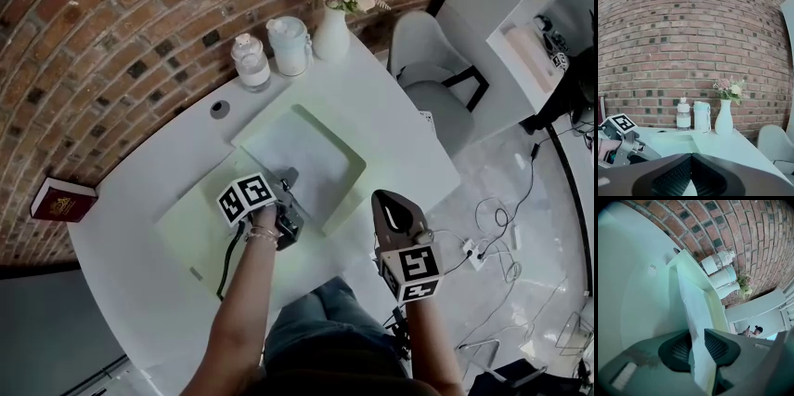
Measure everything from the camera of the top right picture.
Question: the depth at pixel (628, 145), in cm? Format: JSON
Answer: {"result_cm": 16.5}

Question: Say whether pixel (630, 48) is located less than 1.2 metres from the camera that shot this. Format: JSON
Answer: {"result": true}

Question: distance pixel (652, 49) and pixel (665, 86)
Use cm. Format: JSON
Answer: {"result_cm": 25.9}

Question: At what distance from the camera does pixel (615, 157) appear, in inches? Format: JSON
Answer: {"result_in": 5.2}

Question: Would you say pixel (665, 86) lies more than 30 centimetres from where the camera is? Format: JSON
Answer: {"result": true}

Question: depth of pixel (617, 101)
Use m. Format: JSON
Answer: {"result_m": 0.545}

